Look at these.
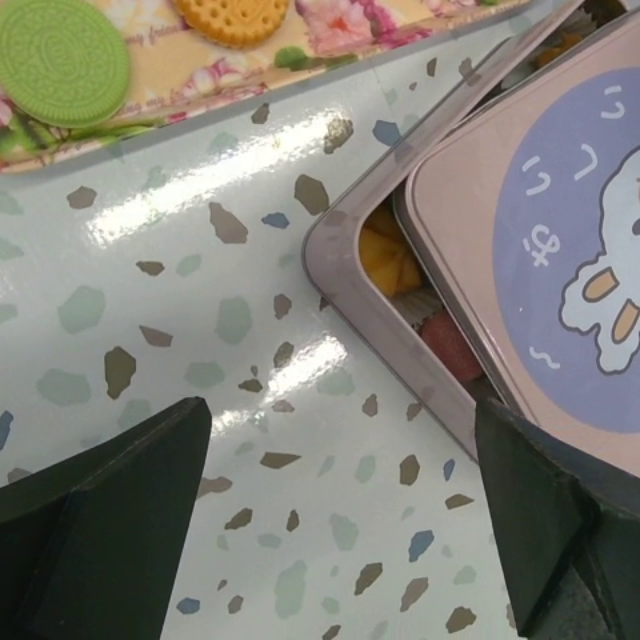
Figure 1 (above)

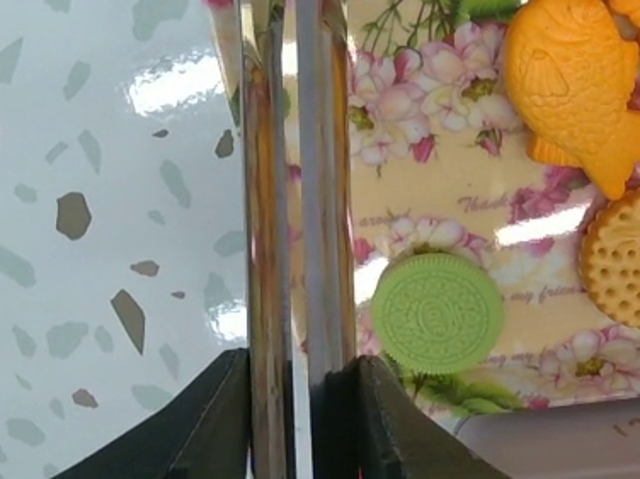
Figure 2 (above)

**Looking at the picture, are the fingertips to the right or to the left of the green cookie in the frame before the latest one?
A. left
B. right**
B

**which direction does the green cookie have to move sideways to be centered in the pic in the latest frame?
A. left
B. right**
A

